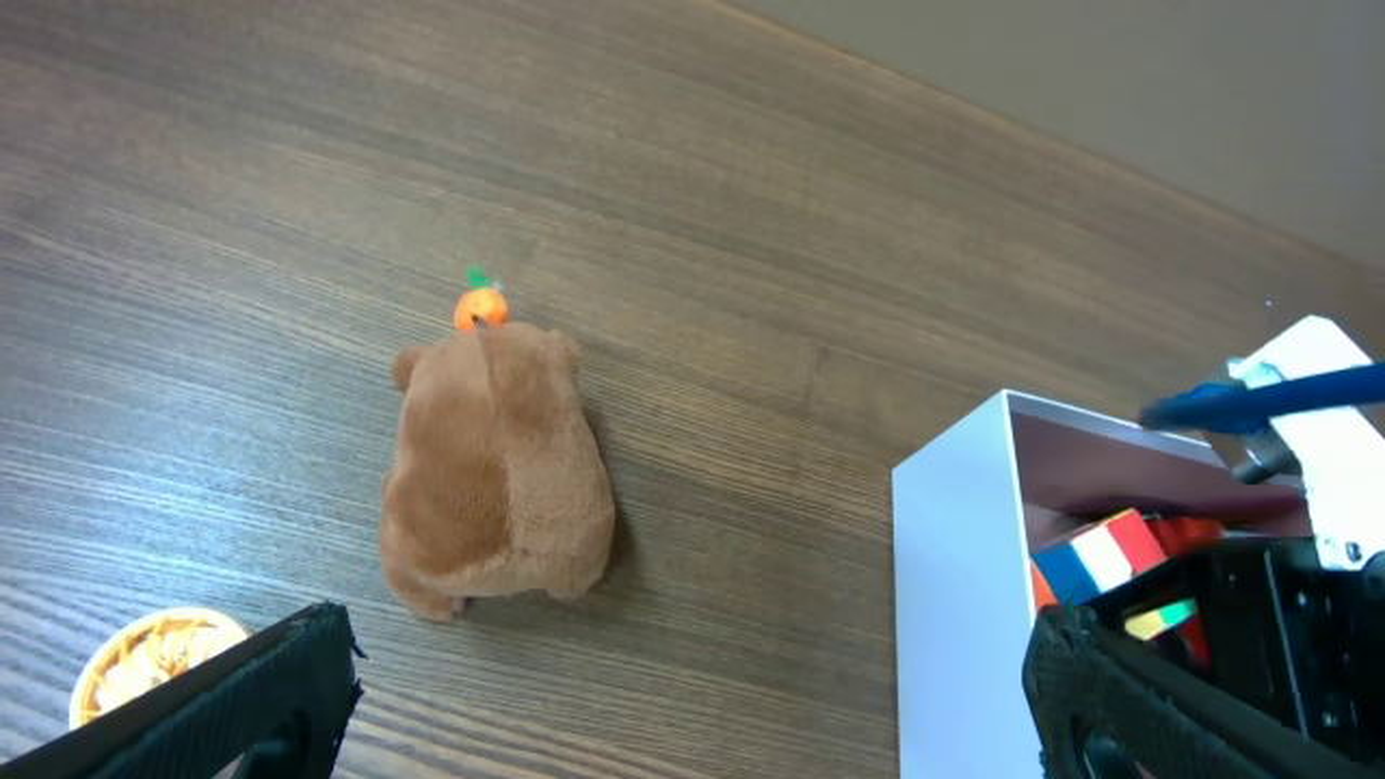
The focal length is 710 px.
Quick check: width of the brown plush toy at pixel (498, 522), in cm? Best guess: 6.7 centimeters.
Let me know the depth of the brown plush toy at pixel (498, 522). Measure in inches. 8.7 inches.
